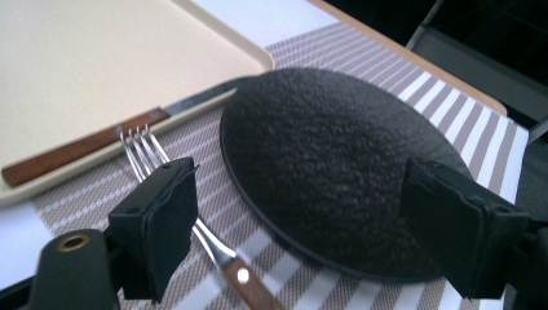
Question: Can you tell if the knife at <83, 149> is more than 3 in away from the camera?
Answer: yes

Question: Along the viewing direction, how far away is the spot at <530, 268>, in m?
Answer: 0.058 m

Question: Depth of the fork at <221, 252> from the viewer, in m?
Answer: 0.163 m

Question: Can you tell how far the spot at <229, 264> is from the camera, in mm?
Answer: 159 mm

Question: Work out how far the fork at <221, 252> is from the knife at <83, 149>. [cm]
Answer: 10.5 cm

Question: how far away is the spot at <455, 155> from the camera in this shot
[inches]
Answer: 9.9 in

